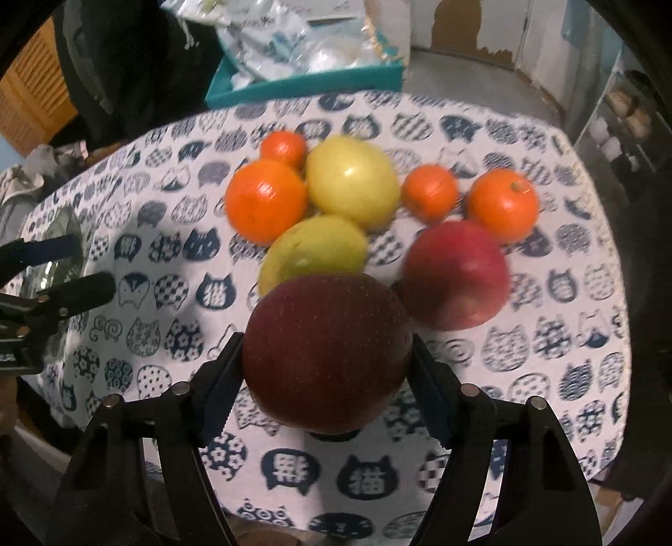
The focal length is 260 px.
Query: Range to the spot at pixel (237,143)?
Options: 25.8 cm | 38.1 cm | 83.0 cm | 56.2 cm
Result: 25.8 cm
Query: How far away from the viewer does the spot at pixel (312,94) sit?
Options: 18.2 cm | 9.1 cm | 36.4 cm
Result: 36.4 cm
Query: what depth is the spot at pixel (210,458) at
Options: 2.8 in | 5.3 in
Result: 5.3 in
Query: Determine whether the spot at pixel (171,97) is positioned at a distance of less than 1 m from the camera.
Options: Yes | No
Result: Yes
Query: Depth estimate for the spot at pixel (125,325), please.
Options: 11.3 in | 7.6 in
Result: 7.6 in
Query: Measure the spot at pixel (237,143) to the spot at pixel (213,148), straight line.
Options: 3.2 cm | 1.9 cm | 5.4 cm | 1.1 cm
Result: 3.2 cm
